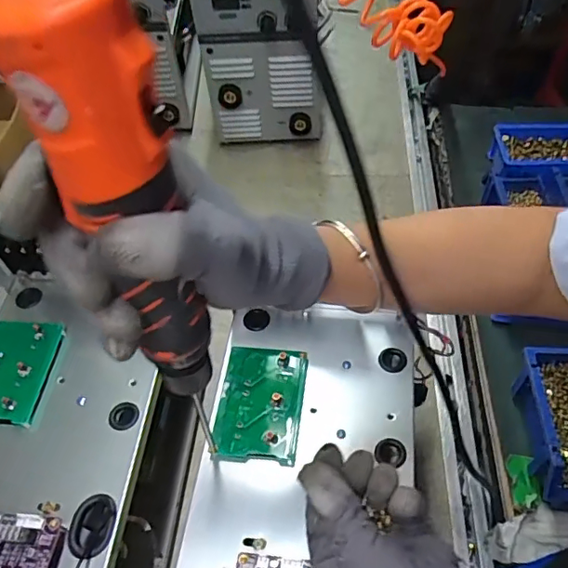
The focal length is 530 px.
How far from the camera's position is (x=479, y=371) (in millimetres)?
654

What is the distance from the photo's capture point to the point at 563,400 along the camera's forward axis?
0.569 m

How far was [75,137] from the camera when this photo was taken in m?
0.173

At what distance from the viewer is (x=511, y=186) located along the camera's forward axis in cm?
80.3

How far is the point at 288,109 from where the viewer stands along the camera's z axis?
2.995ft

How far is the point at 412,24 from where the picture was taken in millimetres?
752

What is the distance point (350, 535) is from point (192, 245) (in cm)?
19.0

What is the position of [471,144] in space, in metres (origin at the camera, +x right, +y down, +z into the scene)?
(0.327, -0.242, 0.915)

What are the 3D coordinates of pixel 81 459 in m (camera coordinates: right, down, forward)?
(-0.195, 0.170, 0.517)

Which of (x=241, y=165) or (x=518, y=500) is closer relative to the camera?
(x=518, y=500)

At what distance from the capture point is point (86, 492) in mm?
507

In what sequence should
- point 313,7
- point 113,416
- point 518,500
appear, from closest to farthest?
point 113,416 → point 518,500 → point 313,7

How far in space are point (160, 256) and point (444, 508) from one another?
50.9 cm

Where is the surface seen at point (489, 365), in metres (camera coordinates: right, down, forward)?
(0.260, 0.103, 0.652)

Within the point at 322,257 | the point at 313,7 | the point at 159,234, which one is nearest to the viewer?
the point at 159,234

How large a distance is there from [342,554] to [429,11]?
2.485 feet

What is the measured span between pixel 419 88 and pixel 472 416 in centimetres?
67.0

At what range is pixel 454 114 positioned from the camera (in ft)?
3.169

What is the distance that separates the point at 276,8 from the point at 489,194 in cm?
41.4

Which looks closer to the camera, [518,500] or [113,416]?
[113,416]

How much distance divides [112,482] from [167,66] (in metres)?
0.679

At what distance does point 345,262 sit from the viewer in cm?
29.2

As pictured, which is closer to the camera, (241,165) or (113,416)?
(113,416)
